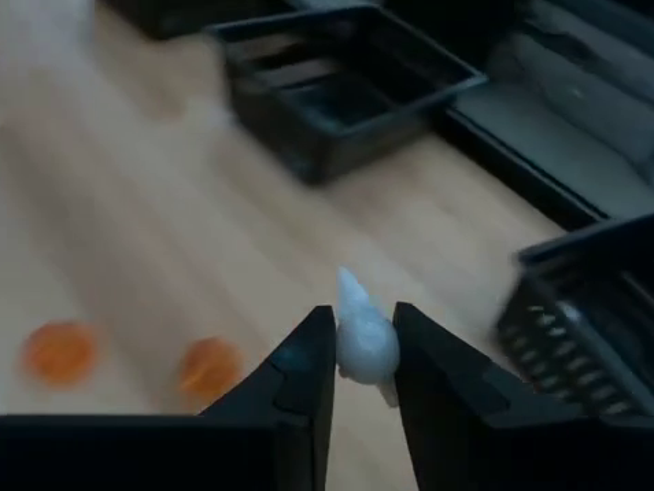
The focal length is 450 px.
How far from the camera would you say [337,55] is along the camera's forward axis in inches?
13.70

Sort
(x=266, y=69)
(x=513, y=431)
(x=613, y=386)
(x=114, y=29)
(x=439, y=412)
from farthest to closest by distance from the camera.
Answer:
1. (x=114, y=29)
2. (x=266, y=69)
3. (x=613, y=386)
4. (x=439, y=412)
5. (x=513, y=431)

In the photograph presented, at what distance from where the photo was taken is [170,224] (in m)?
0.227

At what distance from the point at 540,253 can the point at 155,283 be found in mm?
175

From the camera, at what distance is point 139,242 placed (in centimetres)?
21.5

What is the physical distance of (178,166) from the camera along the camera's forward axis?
0.255 m

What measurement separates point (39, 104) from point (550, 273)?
29.9 cm

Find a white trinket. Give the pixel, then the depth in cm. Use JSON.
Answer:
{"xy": [364, 339], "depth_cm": 9.4}

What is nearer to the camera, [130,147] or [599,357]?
[599,357]

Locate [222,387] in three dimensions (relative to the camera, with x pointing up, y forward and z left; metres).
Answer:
(-0.056, 0.174, 0.041)

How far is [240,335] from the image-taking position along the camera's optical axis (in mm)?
197

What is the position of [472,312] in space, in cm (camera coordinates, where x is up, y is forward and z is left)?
(-3.6, 24.3, -7.8)

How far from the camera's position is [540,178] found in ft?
1.032

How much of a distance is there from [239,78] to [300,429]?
9.38 inches

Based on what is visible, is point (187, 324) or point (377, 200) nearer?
point (187, 324)

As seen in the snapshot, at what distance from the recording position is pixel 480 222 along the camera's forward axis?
29.5cm

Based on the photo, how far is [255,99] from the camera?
25.6 cm

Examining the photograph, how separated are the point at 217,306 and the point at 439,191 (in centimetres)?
17.5
